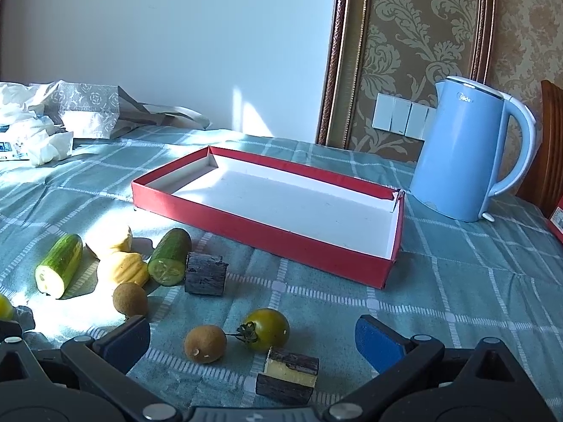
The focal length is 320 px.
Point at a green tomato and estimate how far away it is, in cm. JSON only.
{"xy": [264, 330], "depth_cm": 21.4}
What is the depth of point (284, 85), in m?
0.771
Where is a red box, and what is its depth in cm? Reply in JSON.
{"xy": [332, 222], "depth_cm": 39.4}
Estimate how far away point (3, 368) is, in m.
0.061
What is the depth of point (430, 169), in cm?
47.3
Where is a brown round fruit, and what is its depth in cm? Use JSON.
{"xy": [205, 344], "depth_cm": 20.5}
